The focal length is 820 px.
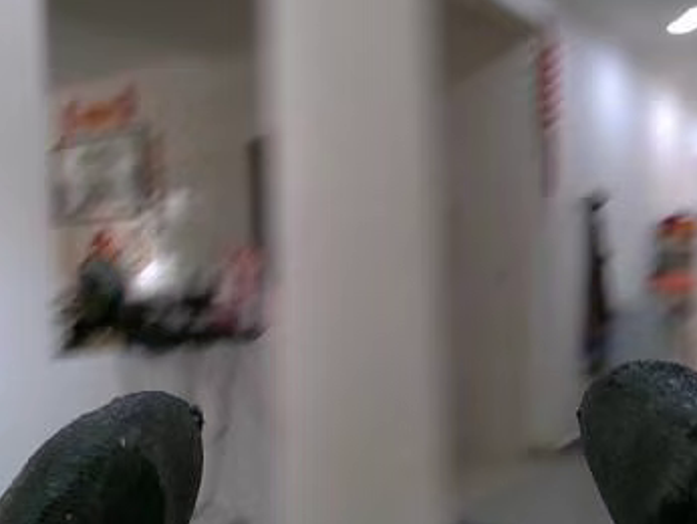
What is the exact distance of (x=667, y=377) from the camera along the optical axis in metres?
0.09

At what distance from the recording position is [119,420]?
0.270 ft

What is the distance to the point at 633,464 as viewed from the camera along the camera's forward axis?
83 millimetres

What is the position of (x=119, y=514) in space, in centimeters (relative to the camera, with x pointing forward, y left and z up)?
(7.2, 2.1, -2.3)

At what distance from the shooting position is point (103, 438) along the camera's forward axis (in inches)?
3.03

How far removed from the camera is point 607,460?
8.9 centimetres

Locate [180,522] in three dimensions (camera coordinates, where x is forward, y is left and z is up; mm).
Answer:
(88, 19, -29)

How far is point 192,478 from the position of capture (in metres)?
0.09

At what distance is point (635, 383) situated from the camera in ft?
0.28

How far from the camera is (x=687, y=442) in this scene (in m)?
0.07

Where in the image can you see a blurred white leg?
[345, 144]
